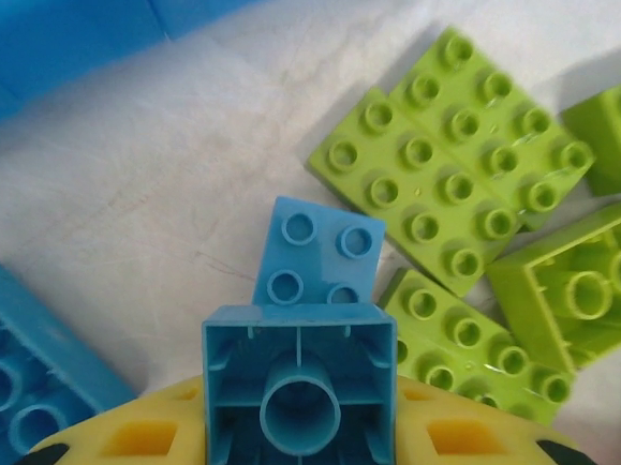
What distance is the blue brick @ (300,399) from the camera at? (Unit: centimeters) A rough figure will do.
8 cm.
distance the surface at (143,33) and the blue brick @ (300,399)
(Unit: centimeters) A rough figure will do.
9 cm.
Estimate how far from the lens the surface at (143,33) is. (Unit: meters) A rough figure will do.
0.10 m.
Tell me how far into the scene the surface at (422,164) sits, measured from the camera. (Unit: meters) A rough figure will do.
0.13 m.
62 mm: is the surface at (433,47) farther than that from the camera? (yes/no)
Yes.
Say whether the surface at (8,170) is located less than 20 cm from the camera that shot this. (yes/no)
Yes.
